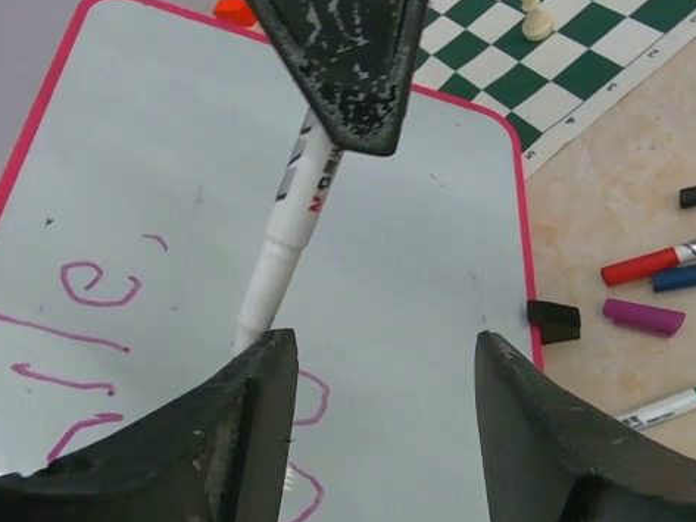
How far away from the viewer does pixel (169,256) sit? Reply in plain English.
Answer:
Along the camera's viewing axis, pixel (169,256) is 30.2 cm out.
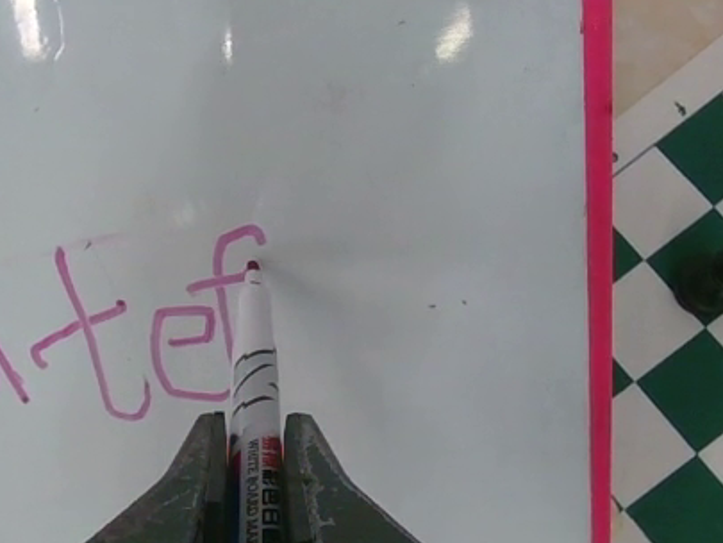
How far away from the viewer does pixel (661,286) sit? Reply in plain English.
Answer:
Along the camera's viewing axis, pixel (661,286) is 34.1 cm out.
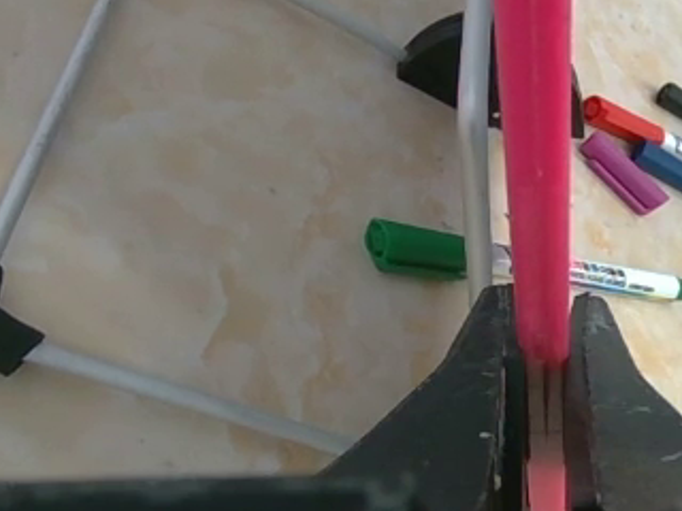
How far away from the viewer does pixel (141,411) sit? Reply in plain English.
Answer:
Along the camera's viewing axis, pixel (141,411) is 22.3 cm out.
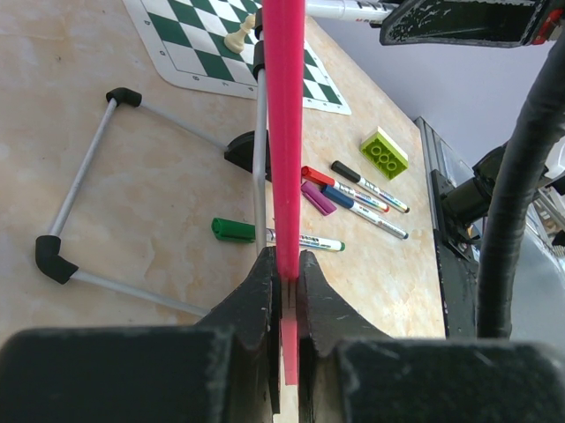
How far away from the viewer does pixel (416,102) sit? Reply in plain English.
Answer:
Along the camera's viewing axis, pixel (416,102) is 83.9 cm out.
